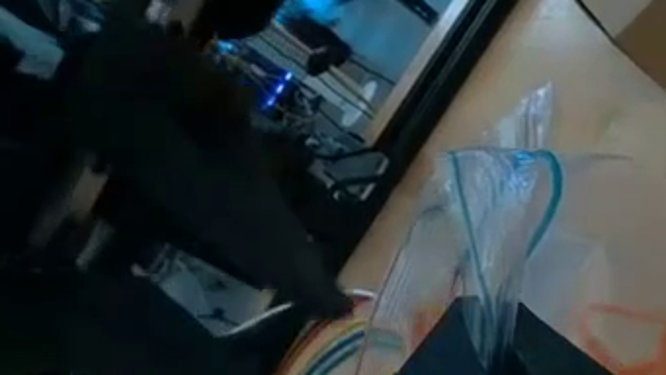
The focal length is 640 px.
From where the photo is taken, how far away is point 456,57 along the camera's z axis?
64.3 cm

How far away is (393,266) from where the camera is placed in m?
0.542

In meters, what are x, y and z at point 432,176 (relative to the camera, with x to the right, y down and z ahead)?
(0.091, -0.009, 0.570)

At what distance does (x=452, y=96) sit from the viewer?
25.17 inches

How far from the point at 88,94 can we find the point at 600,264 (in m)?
0.277

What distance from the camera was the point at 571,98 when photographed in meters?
0.452

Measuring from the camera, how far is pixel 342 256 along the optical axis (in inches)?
25.12

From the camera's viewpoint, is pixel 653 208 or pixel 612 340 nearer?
pixel 612 340

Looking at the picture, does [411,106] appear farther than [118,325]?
Yes

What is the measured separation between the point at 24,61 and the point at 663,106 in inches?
13.13

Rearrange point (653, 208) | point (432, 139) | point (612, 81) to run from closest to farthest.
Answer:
point (653, 208) < point (612, 81) < point (432, 139)

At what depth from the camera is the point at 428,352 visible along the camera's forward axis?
0.265 ft

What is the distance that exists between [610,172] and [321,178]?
33.0cm

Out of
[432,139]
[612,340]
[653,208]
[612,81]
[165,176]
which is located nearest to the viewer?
[165,176]

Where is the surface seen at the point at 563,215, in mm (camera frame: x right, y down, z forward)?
(146, 18, 386)

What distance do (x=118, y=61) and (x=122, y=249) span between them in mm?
58

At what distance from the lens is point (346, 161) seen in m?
0.647

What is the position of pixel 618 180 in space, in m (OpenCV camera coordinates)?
(0.170, -0.004, 0.360)

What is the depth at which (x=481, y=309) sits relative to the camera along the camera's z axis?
0.089m

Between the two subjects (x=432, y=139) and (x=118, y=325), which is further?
(x=432, y=139)

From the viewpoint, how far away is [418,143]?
63.9 cm

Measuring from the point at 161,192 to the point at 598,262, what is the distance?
260 millimetres

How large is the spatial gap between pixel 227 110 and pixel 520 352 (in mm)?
120
